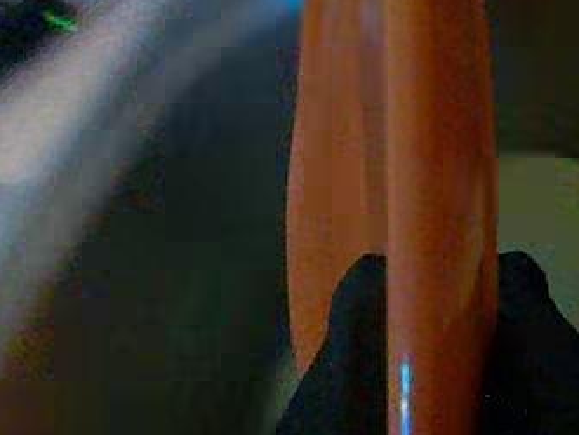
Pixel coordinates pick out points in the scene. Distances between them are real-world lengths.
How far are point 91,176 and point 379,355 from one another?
314mm

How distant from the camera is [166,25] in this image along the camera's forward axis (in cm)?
44.0

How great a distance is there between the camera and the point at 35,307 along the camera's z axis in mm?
315

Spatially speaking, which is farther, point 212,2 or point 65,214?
point 212,2

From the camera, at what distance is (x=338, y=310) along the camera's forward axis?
79 mm

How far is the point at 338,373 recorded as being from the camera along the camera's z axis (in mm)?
69

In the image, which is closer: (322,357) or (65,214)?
(322,357)

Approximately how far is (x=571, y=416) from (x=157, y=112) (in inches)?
13.34

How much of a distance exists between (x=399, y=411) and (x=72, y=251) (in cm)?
29.1

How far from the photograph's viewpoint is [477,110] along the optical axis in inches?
2.75

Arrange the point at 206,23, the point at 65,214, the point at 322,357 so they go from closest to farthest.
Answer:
the point at 322,357 < the point at 65,214 < the point at 206,23

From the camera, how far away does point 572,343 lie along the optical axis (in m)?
0.070

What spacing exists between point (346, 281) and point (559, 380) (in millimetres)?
29

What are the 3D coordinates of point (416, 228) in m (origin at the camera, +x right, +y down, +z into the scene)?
(0.012, 0.001, 0.063)

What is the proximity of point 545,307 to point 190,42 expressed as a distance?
362 millimetres

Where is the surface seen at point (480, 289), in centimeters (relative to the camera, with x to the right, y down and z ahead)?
(2.0, 0.8, 7.0)

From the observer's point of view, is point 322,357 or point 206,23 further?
point 206,23

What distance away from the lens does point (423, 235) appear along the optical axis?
0.063 meters

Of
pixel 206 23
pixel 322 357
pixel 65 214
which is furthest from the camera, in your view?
pixel 206 23

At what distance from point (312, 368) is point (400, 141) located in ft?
0.085

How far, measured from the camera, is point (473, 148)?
2.71 inches

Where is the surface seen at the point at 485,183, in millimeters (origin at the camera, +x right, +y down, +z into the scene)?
(21, -4, 72)

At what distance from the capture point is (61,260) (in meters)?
0.329
